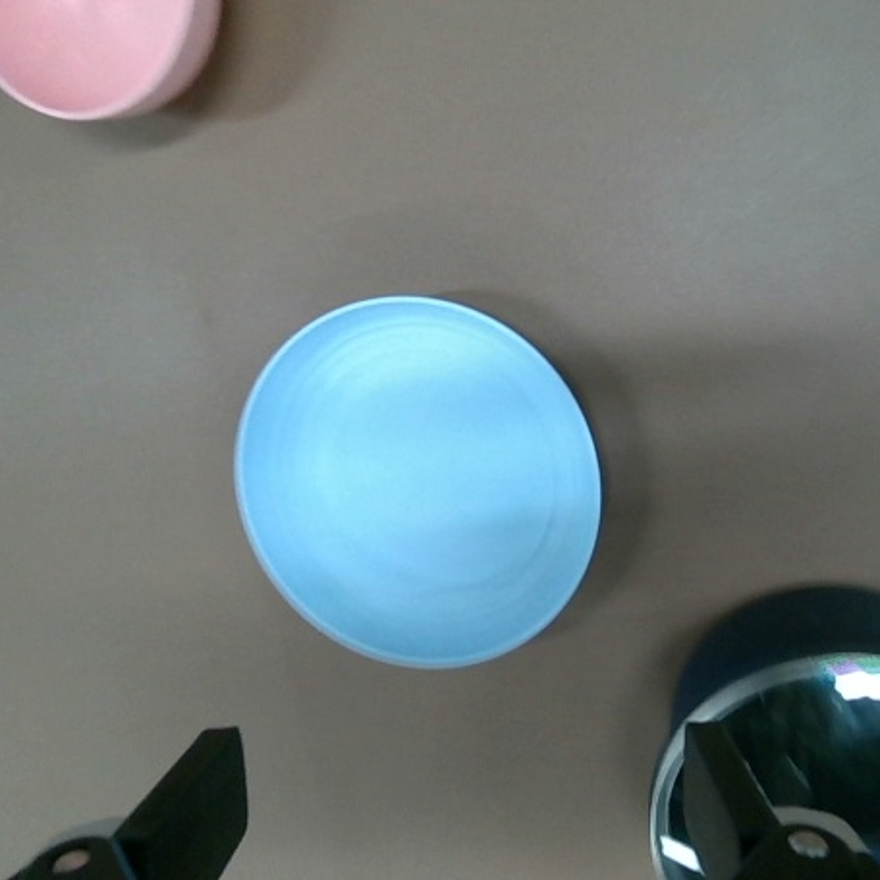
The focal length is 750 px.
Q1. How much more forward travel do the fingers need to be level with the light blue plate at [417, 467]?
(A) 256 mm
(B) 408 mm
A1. (A) 256 mm

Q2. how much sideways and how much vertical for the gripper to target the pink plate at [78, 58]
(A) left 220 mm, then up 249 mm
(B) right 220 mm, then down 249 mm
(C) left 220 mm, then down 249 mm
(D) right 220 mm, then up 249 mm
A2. (A) left 220 mm, then up 249 mm

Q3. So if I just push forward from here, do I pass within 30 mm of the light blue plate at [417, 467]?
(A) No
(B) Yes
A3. (A) No

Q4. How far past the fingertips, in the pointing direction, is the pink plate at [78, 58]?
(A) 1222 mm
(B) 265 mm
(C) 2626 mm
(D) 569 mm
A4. (B) 265 mm

